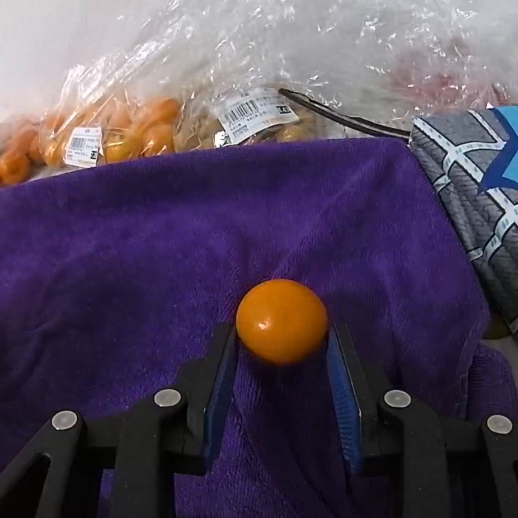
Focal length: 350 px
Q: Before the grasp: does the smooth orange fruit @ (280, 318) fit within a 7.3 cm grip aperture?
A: yes
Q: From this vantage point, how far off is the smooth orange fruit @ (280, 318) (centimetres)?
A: about 10.5 cm
